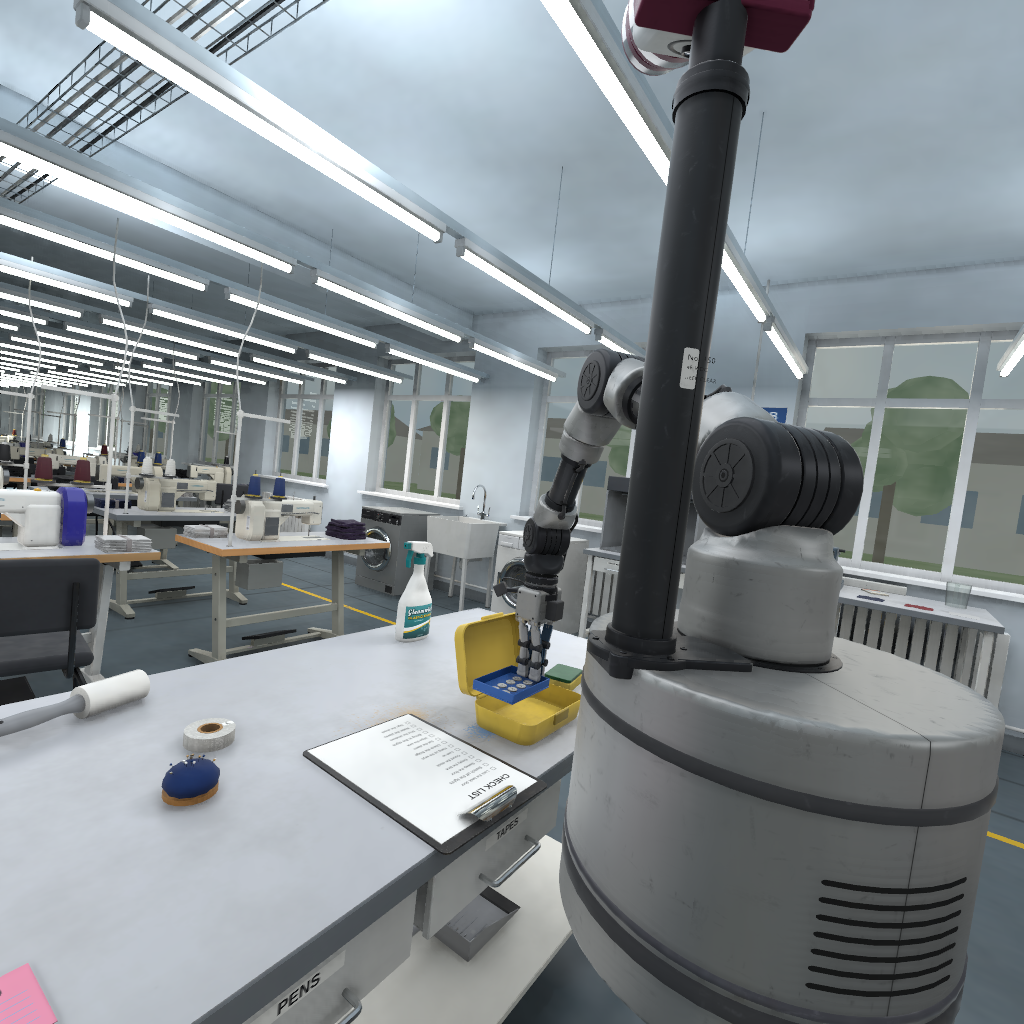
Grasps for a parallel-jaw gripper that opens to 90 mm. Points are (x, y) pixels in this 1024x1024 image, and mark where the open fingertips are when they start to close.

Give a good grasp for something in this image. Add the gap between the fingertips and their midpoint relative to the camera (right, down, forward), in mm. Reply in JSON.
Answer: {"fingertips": [[155, 790], [224, 781]], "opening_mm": 78, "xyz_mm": [-423, 360, 719]}

